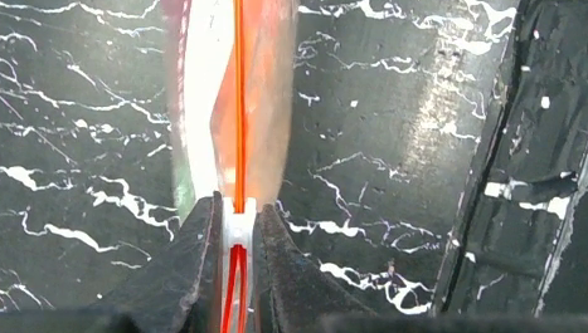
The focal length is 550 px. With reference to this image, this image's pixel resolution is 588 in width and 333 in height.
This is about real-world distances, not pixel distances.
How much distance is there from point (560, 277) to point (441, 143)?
133 mm

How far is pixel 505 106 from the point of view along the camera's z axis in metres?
0.420

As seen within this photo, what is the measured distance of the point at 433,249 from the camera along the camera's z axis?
1.409 ft

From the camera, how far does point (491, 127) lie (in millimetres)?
421

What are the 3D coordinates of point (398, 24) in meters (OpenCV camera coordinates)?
(0.078, -0.108, 0.415)

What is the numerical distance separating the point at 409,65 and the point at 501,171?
105 millimetres

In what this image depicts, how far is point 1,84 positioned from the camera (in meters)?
0.426

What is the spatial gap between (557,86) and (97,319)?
0.437 meters

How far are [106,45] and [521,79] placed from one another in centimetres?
32.1

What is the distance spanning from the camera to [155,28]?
0.419m

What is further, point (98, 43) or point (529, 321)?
point (98, 43)

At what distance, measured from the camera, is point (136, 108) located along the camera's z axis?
425 mm

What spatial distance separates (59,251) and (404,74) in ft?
1.019

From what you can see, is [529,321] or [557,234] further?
[557,234]

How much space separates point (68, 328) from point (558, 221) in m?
0.444

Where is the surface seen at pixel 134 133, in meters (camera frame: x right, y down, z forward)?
(-0.129, -0.026, 0.427)

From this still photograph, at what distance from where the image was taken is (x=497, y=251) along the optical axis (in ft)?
1.410

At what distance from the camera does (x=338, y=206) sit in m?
0.428

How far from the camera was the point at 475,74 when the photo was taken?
0.417 m

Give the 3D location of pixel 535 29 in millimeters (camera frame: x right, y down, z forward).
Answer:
(178, -102, 414)
